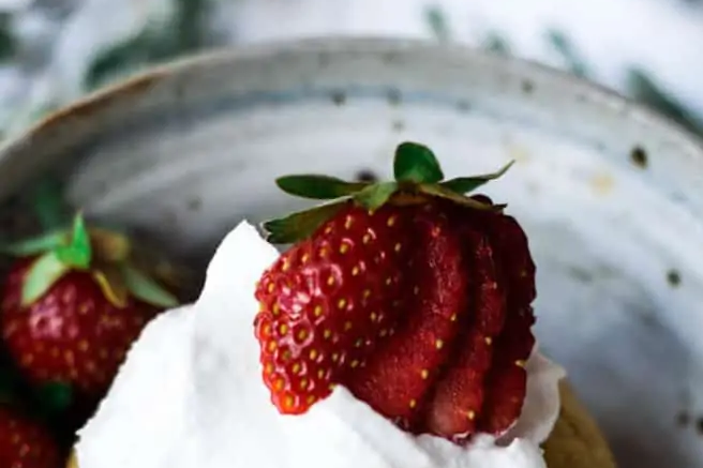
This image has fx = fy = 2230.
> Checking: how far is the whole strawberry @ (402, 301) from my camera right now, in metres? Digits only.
0.286
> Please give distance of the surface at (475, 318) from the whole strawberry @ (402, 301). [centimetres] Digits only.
1.0
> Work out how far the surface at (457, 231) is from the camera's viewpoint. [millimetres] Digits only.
286
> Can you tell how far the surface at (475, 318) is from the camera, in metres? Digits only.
0.288
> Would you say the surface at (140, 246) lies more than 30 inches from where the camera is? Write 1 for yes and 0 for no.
0
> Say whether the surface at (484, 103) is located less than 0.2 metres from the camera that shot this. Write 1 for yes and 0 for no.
0
